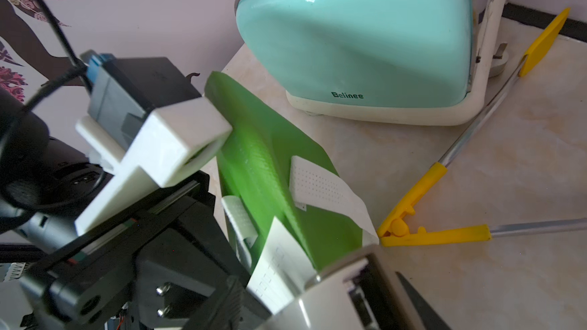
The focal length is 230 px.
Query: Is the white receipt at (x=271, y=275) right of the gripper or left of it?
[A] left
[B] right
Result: [A]
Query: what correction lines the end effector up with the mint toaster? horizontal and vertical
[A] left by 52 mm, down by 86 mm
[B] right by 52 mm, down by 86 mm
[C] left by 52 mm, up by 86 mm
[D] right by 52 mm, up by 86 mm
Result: [D]
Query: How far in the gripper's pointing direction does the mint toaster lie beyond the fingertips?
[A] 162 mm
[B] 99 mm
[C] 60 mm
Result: [A]
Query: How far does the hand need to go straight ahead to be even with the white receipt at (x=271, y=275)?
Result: 16 mm
